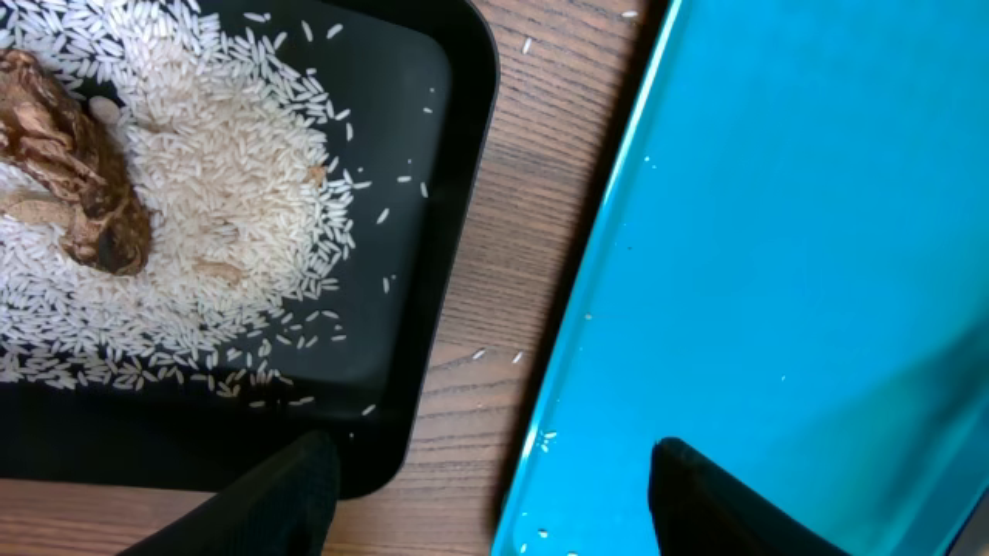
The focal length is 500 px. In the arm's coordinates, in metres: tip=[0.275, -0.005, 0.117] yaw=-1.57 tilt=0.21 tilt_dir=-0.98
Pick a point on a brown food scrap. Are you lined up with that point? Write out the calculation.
Brown food scrap: at (56, 145)
Where the gripper would land: (448, 289)
Offset right in the picture ≈ -0.117 m
Offset up in the picture ≈ 0.051 m
Picture right, in the arm's axes = (cos(yaw), sin(yaw)) = (cos(-1.57), sin(-1.57)) = (0.001, -1.000)
Picture up, in the arm's axes = (-sin(yaw), cos(yaw)) = (1.000, 0.001)
Move = offset right · picture right + offset up · picture up = -0.117 · (0.001, -1.000) + 0.051 · (1.000, 0.001) = (0.051, 0.117) m
New position = tip + move = (0.275, -0.005) + (0.051, 0.117) = (0.326, 0.112) m
Length of the move = √(0.051² + 0.117²) = 0.128 m
Lined up (within 0.02 m)? 0.128 ≥ 0.02, so no
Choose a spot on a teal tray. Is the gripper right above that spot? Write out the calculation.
Teal tray: at (774, 339)
Where the gripper would land: (448, 289)
Offset right in the picture ≈ 0.168 m
Offset up in the picture ≈ -0.048 m
Picture right, in the arm's axes = (cos(yaw), sin(yaw)) = (cos(-1.57), sin(-1.57)) = (0.001, -1.000)
Picture up, in the arm's axes = (-sin(yaw), cos(yaw)) = (1.000, 0.001)
Move = offset right · picture right + offset up · picture up = 0.168 · (0.001, -1.000) + (-0.048) · (1.000, 0.001) = (-0.048, -0.168) m
New position = tip + move = (0.275, -0.005) + (-0.048, -0.168) = (0.227, -0.173) m
Length of the move = √((-0.048)² + (-0.168)²) = 0.175 m
Lined up (within 0.02 m)? 0.175 ≥ 0.02, so no
